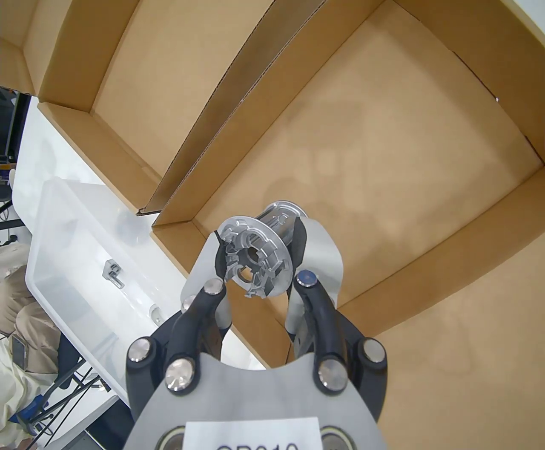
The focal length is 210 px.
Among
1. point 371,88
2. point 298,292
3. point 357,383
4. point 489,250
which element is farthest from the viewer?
point 371,88

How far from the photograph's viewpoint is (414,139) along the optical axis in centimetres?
17.6

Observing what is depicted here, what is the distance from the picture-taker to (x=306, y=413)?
0.168 feet

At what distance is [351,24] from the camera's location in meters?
0.157

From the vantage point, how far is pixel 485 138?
6.17 inches

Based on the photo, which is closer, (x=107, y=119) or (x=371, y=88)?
(x=371, y=88)

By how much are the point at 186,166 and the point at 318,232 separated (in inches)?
6.00

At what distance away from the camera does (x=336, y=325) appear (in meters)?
0.071

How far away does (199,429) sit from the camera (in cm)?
4.8

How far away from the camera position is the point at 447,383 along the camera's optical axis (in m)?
0.147

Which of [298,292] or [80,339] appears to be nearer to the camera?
[298,292]

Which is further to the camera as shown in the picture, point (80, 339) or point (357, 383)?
point (80, 339)

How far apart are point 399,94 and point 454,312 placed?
7.26 inches

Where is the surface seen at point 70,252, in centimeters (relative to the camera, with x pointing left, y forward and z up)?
(31.3, 31.3, -4.3)

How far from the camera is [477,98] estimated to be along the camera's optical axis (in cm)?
15.2

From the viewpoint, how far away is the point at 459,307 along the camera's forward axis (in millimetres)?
141

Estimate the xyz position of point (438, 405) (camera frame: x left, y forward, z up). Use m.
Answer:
(-0.139, 0.151, -0.145)

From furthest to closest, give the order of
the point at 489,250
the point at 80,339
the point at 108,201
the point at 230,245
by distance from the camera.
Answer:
the point at 80,339
the point at 108,201
the point at 489,250
the point at 230,245

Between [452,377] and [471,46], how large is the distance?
251 mm

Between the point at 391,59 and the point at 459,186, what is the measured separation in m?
0.127

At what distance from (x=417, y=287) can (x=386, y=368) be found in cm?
14.7

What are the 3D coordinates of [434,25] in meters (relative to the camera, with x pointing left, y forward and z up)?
(-0.135, 0.143, 0.161)

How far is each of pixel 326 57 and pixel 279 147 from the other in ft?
0.296
